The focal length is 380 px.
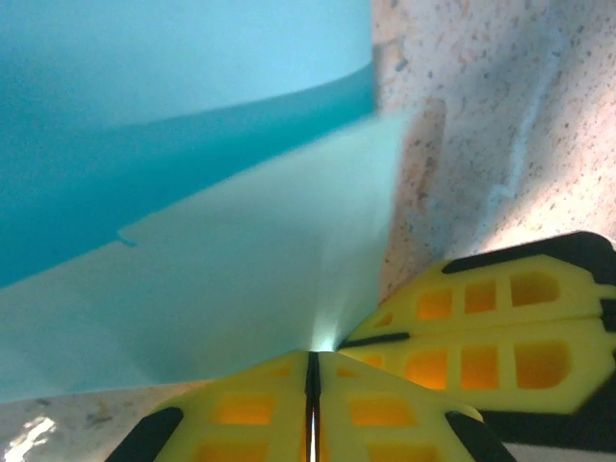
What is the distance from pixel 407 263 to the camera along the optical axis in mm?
109

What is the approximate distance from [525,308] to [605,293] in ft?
0.050

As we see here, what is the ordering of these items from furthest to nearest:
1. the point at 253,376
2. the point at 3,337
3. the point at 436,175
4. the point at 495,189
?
1. the point at 495,189
2. the point at 436,175
3. the point at 253,376
4. the point at 3,337

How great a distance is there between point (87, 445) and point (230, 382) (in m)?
0.028

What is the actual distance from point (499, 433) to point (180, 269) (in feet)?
0.208

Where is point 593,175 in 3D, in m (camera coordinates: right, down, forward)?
(0.140, -0.027, 0.182)

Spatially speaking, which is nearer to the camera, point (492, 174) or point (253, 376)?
point (253, 376)

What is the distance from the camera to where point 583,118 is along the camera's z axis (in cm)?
14.1

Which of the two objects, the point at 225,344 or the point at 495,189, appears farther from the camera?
the point at 495,189

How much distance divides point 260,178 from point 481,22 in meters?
0.060

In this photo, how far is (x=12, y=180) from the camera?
4.3 centimetres

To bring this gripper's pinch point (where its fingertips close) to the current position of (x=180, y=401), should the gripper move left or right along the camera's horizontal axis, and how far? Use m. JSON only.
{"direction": "left", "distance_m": 0.023}

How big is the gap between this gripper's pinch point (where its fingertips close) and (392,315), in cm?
2.7

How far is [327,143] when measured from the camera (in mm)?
70

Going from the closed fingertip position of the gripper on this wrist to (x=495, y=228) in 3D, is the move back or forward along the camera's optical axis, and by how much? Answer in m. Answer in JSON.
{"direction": "forward", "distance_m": 0.044}

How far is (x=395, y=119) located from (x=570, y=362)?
5.8 centimetres

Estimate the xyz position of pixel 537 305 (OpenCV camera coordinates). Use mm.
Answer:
(50, 17, 82)

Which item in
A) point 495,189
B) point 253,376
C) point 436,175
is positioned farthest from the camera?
point 495,189

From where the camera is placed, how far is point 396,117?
78mm

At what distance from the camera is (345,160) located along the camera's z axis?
0.244 ft

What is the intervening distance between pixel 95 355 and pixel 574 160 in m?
0.182

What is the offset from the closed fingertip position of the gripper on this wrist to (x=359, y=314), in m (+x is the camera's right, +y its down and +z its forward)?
(0.013, -0.011, 0.012)

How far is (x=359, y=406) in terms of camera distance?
0.069 metres

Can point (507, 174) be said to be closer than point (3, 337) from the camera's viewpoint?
No

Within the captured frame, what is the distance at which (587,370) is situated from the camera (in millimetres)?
67

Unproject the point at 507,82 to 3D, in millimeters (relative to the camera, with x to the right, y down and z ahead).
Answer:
(52, -39, 97)

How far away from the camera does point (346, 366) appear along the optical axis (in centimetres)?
7.9
